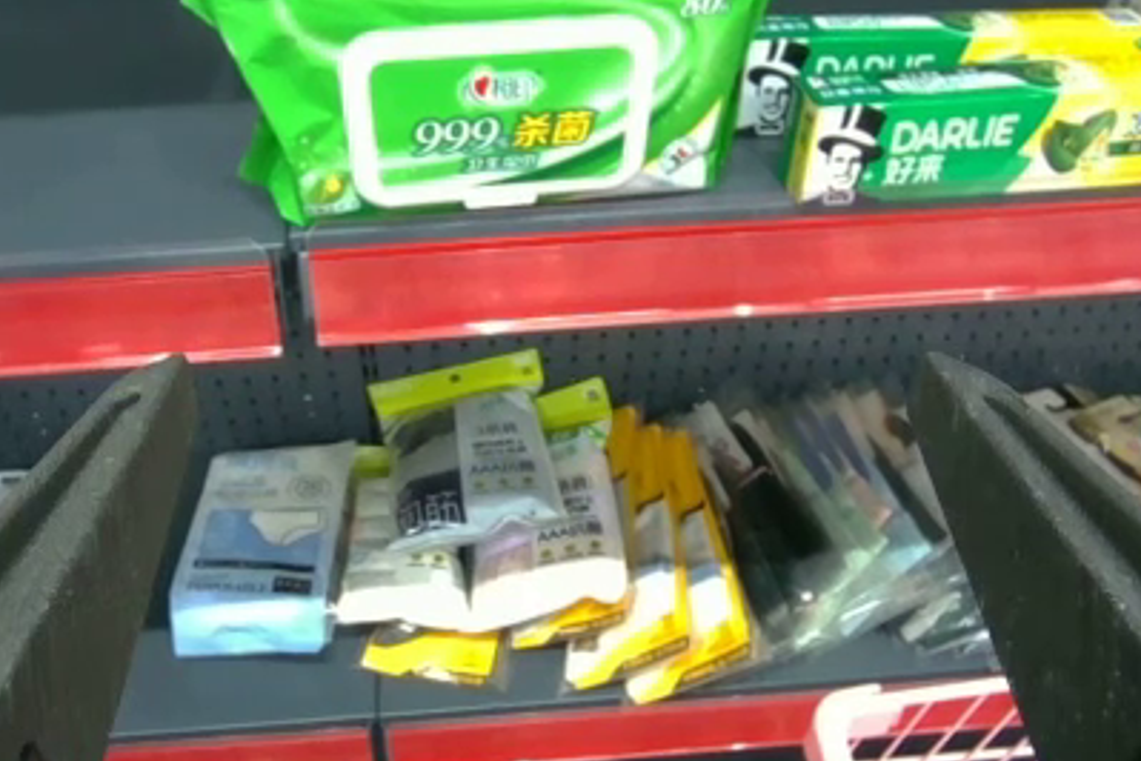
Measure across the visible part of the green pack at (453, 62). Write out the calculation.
Actual span ~ 18.1 cm
Edge pixels: (243, 75), (745, 45)
Span in the image = sqrt((745 - 243)**2 + (75 - 45)**2) = 503 px
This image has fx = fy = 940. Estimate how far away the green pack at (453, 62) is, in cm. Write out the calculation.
Distance from the camera = focal length * actual span / span in the image = 940 * 18.1 / 503 = 33.8 cm
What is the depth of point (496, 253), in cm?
37.6
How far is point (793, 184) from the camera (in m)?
0.380
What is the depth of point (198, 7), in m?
0.335
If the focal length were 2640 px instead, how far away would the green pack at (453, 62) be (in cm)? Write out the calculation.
Distance from the camera = focal length * actual span / span in the image = 2640 * 18.1 / 503 = 95.0 cm
